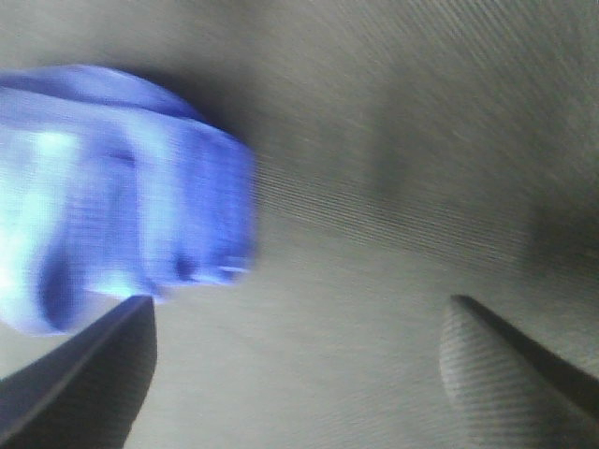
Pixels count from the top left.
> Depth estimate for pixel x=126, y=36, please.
About 23.5 cm from the camera.
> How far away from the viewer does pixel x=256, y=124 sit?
Its depth is about 20.0 cm.
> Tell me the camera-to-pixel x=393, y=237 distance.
Approximately 17.4 cm.
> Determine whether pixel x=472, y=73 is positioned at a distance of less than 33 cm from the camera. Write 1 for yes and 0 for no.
1
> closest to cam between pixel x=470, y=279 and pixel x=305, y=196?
I'd say pixel x=470, y=279.
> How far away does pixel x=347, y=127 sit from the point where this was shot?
17.5 cm or so.
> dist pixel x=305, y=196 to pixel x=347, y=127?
Best guess: 3.5 cm.
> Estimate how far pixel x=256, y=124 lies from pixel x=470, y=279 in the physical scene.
The distance is about 10.5 cm.
